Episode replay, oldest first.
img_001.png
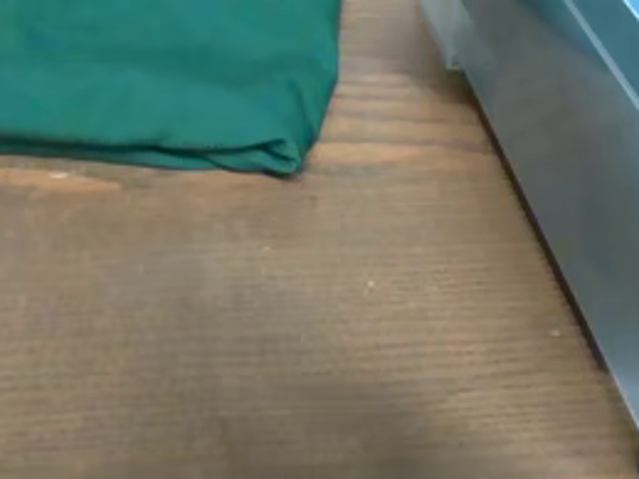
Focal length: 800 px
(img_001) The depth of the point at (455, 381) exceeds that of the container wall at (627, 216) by 0.043 meters.
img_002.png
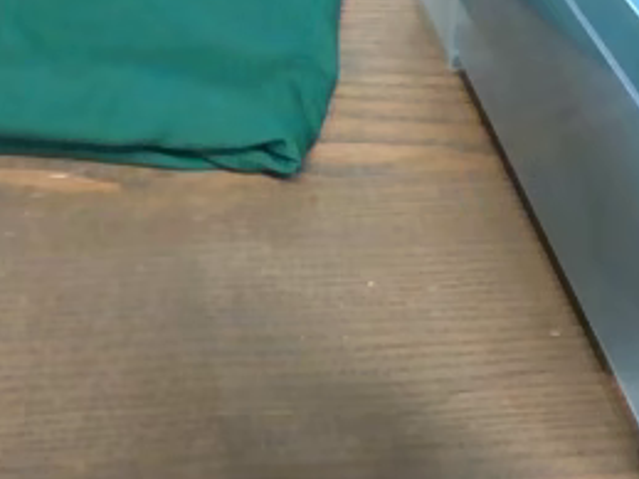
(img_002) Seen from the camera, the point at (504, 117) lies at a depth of 0.300 meters.
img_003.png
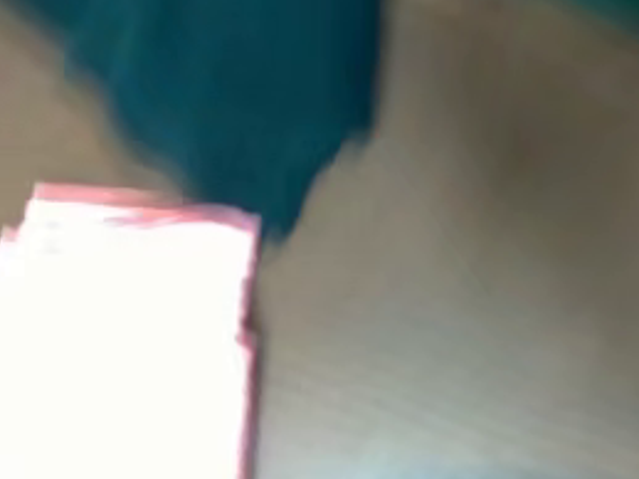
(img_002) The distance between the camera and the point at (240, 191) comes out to 0.310 meters.
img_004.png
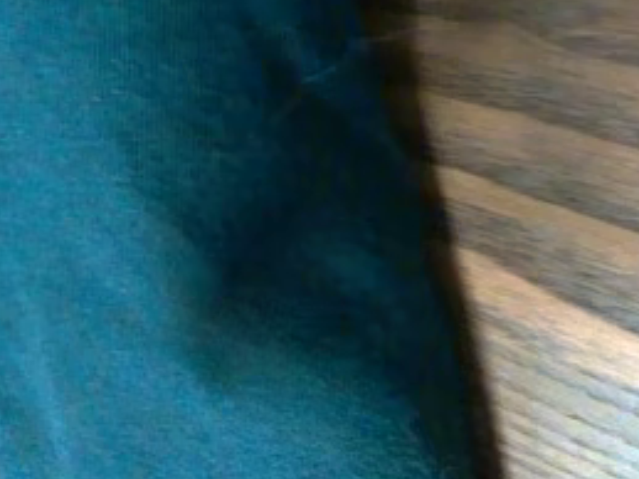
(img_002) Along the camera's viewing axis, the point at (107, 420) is 0.244 meters out.
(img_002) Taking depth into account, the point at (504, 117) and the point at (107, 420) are 0.176 meters apart.
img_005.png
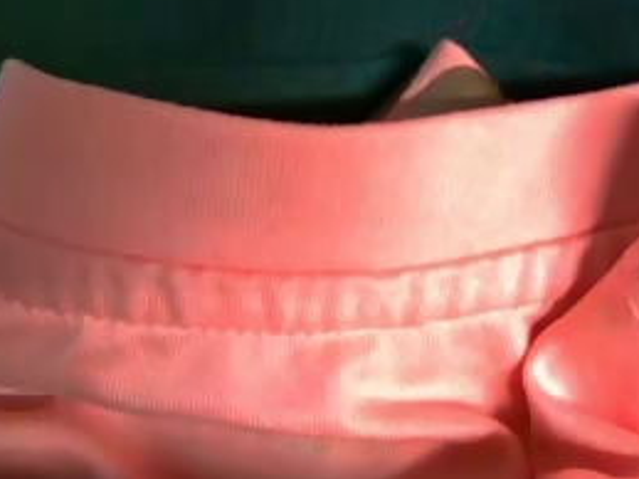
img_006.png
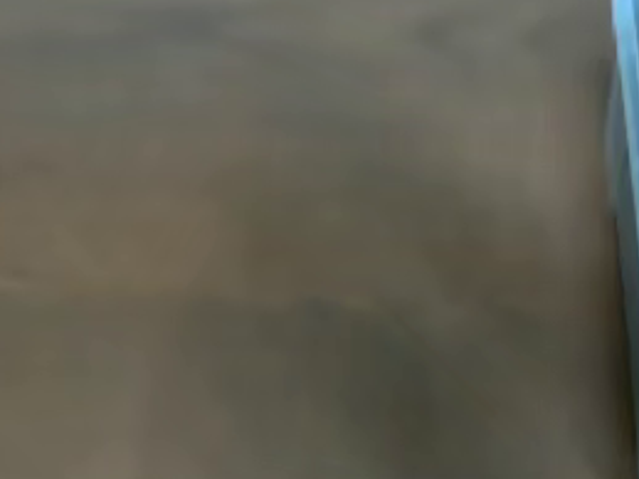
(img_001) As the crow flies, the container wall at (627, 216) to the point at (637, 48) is 0.046 meters.
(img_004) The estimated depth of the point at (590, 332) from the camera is 0.097 meters.
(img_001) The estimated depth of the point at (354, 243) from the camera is 0.290 meters.
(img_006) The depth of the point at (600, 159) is 0.568 meters.
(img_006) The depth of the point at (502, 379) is 0.492 meters.
